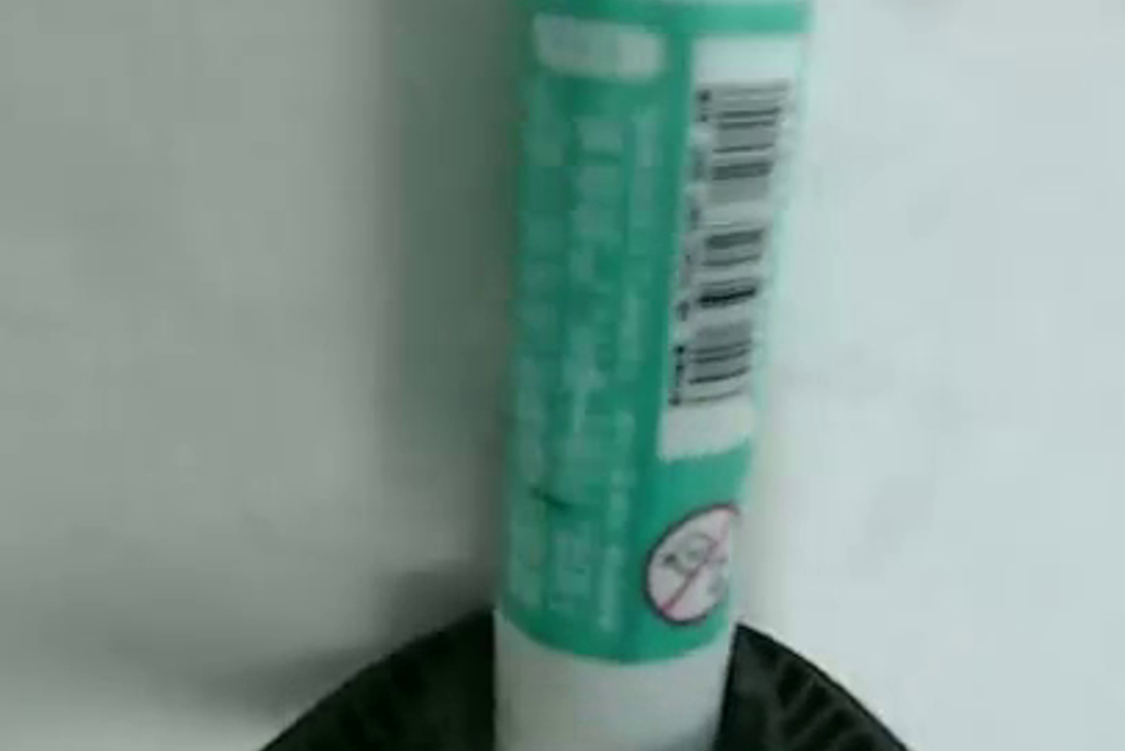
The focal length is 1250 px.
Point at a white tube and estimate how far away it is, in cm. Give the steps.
Position in the image: (610, 356)
Endpoints: (511, 350), (757, 359)
Apparent size = √((757 - 511)² + (359 - 350)²) = 246 px
Real size ≈ 2.1 cm
Distance from the camera = focal length · real size / apparent size = 1250 · 2.1 / 246 = 10.7 cm
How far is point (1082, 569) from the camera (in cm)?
14.7
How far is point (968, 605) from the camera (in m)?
0.15
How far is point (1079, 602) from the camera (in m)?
0.15
